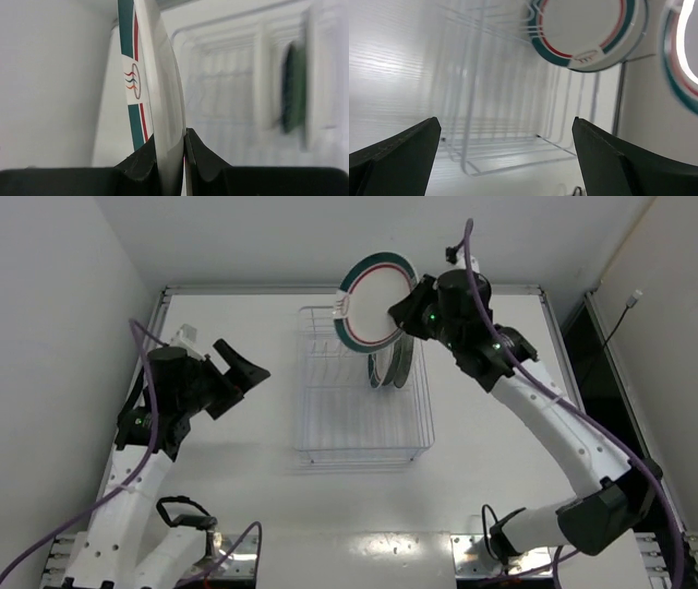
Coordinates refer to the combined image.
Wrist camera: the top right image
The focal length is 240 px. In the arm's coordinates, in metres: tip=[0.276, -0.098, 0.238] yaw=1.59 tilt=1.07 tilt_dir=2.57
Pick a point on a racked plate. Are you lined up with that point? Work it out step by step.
Racked plate: at (584, 12)
Spot straight below the gripper: (383, 102)
Gap right in the picture ≈ 0.300 m
Gap up in the picture ≈ 0.148 m
Picture right, in the arm's axes = (cos(yaw), sin(yaw)) = (cos(1.59), sin(1.59)) = (-0.019, 1.000)
Picture up, in the arm's axes = (-sin(yaw), cos(yaw)) = (-1.000, -0.019)
Move = gap right * picture right + gap up * picture up = 0.300 * (-0.019, 1.000) + 0.148 * (-1.000, -0.019) = (-0.154, 0.297) m
New position = tip + move = (0.276, -0.098) + (-0.154, 0.297) = (0.122, 0.199) m
Length of the move = sqrt((-0.154)^2 + 0.297^2) = 0.335 m
Lined up (within 0.02 m)? 0.335 >= 0.02, so no
